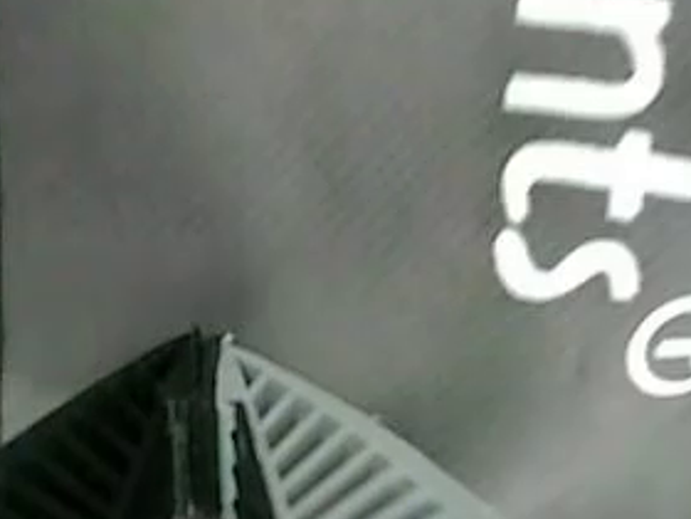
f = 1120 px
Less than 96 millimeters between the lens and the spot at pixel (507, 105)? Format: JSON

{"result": false}

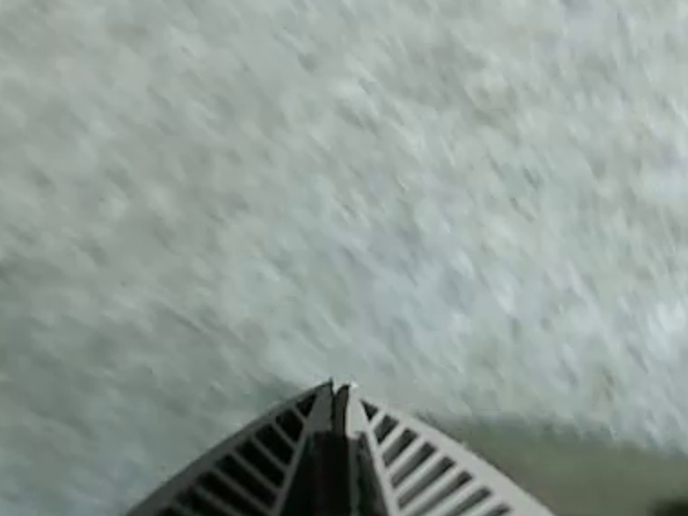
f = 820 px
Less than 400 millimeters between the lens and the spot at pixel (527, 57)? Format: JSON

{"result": true}

